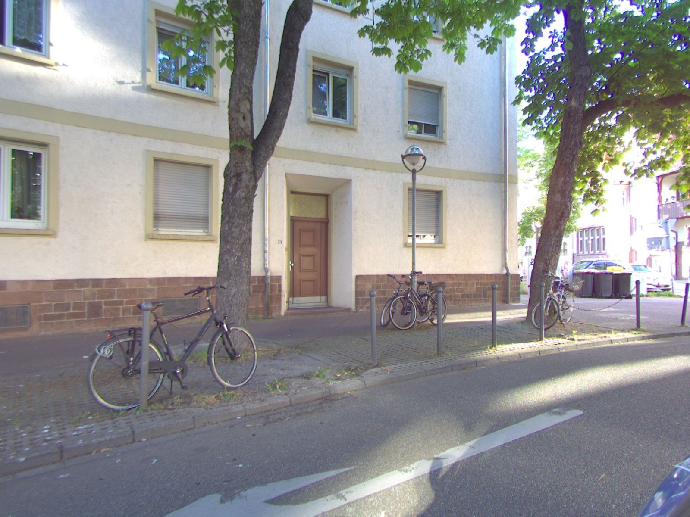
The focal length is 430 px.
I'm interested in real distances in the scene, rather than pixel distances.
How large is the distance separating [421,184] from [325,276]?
151 inches

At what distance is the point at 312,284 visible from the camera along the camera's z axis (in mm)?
11710

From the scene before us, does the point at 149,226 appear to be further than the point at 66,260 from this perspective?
Yes

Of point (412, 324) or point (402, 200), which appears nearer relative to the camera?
point (412, 324)

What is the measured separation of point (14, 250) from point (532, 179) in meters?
31.5

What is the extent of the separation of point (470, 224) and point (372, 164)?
3691 mm

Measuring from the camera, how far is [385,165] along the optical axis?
11.9m

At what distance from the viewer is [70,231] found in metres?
8.03

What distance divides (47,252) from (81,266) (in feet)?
1.96

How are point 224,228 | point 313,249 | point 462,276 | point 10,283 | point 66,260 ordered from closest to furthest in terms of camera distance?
1. point 224,228
2. point 10,283
3. point 66,260
4. point 313,249
5. point 462,276

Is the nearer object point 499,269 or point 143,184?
point 143,184

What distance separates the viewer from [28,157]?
321 inches

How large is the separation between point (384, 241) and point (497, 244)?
4.01 metres

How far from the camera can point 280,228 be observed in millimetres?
10462

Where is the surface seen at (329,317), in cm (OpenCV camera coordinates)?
(-37, 135, 1025)

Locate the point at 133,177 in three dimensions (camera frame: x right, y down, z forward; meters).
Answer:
(-4.28, -1.58, 8.68)

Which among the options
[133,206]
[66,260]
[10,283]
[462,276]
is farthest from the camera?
[462,276]

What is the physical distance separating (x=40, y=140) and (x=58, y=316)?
3.08 meters

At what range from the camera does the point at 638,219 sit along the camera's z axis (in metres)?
39.6

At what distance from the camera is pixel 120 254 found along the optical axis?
8.51 meters

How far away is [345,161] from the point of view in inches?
446

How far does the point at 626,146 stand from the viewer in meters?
12.2

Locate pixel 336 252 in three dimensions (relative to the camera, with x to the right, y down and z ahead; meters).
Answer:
(-0.24, -0.17, 11.74)
